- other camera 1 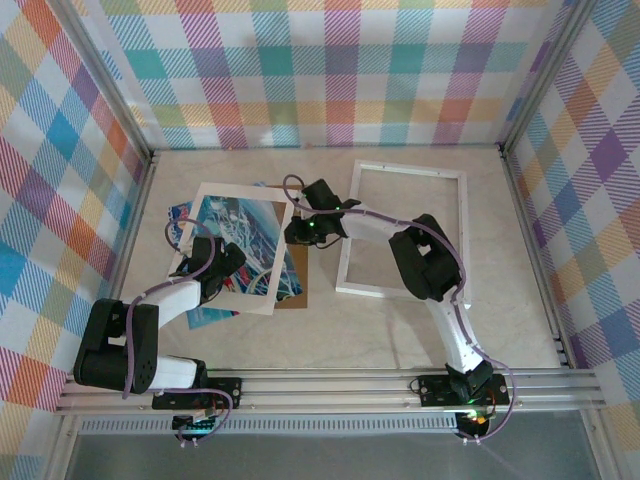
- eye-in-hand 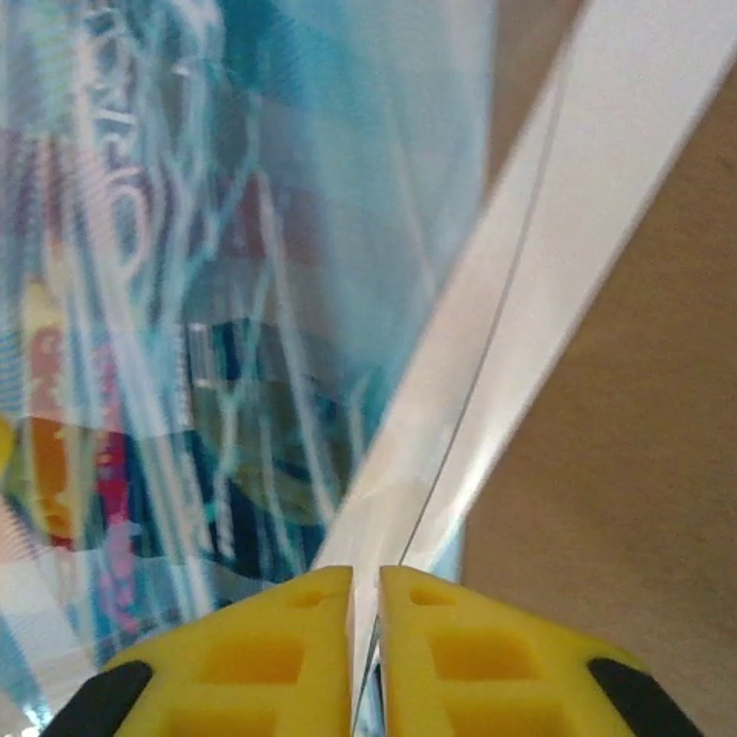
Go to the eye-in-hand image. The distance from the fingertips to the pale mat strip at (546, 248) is 2.5 inches.
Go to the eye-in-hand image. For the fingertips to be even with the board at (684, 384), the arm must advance 0.5 inches.
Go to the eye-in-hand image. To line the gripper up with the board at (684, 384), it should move 1.9 inches right and 1.2 inches up.
